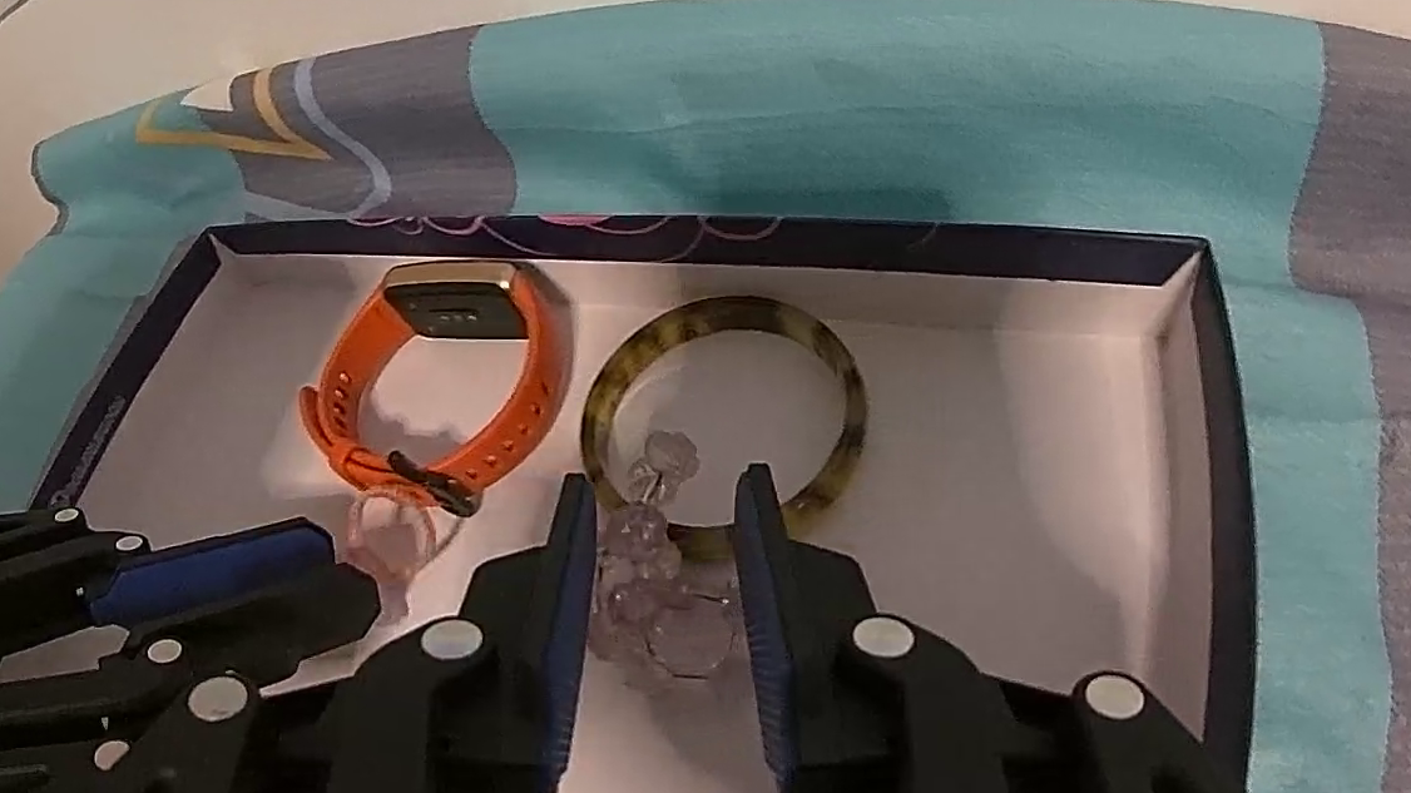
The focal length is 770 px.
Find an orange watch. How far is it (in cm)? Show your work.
Position in the image: (437, 296)
Opposite edges: (365, 491), (525, 271)
Size in pixels = √((525 − 365)² + (491 − 271)²) = 272 px
Actual size ≈ 6.5 cm
Depth = focal length × actual size ÷ size in pixels = 770 × 6.5 ÷ 272 = 18.4 cm
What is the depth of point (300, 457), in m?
0.20
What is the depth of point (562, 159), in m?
0.25
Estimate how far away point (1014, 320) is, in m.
0.15
